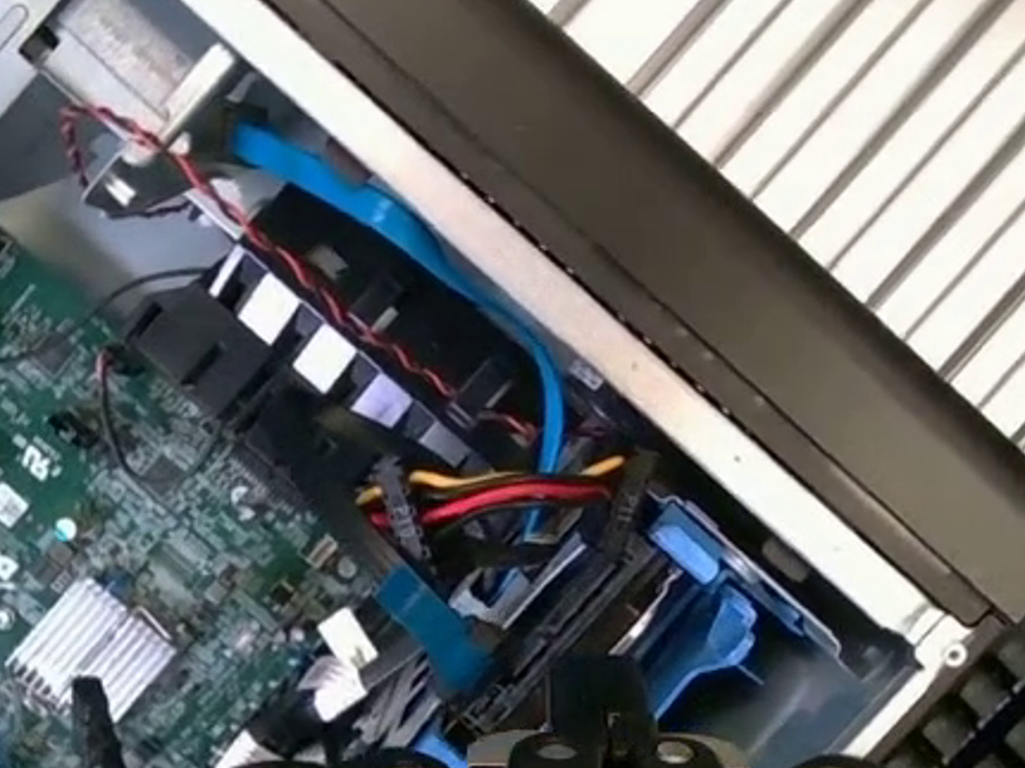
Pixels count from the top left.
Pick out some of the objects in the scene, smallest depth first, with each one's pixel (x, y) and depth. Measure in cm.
blue flat cable: [370, 206], 19.5 cm
blue plastic latch: [675, 533], 20.2 cm
blue plastic latch: [716, 633], 22.9 cm
silver heat sink: [89, 630], 33.8 cm

